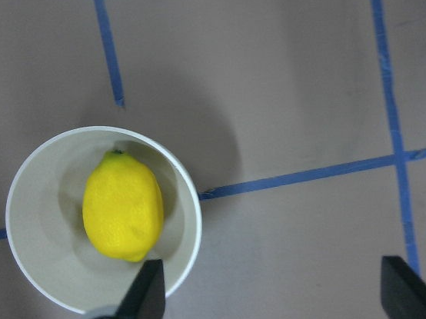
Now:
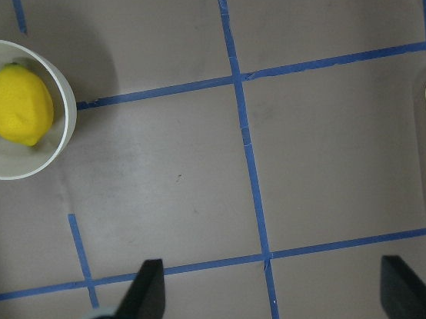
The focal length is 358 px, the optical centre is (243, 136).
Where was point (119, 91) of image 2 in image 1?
[243, 178]
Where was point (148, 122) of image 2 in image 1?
[279, 217]
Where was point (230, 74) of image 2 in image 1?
[390, 152]
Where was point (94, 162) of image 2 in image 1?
[206, 269]
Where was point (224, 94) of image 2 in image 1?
[381, 179]
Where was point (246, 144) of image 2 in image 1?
[409, 243]
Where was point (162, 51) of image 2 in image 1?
[302, 125]
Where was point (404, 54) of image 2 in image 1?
out of view
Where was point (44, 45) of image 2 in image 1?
[145, 120]
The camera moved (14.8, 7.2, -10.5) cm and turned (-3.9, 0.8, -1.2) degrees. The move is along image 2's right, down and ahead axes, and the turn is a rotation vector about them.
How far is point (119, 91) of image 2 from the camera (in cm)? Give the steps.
Match in image 1: (243, 178)
Lens distortion: small
Without the rotation = (243, 178) rotated by (3.9, -0.8, 1.2) degrees = (237, 153)
Disparity in x = 237 - 119 = 118 px
Pixels from centre = 237 - 243 = -6 px
Depth = (focal length · move right - pixels from centre · move ahead) / disparity = (358 · 14.8 - (-6) · (-10.5)) / 118 = (5298.4 - 63) / 118 = 5235.4 / 118 = 44.4 cm
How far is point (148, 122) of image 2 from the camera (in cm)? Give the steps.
Match in image 1: (279, 217)
Lens distortion: small
Without the rotation = (279, 217) rotated by (3.9, -0.8, 1.2) degrees = (272, 192)
Disparity in x = 272 - 148 = 124 px
Pixels from centre = 272 - 243 = 29 px
Depth = (focal length · move right - pixels from centre · move ahead) / disparity = (358 · 14.8 - 29 · (-10.5)) / 124 = (5298.4 - (-304.5)) / 124 = 5602.9 / 124 = 45.2 cm
